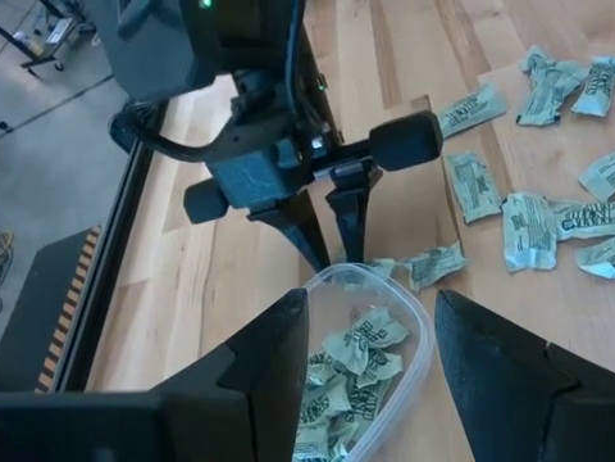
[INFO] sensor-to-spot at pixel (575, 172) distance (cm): 26.8
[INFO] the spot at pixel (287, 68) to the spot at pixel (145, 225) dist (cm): 30.4
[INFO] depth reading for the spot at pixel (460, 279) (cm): 27.2
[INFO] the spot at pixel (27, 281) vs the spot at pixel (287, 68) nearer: spot at pixel (287, 68)
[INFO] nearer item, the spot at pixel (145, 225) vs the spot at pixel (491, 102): spot at pixel (491, 102)
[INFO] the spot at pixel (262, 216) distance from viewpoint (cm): 29.0
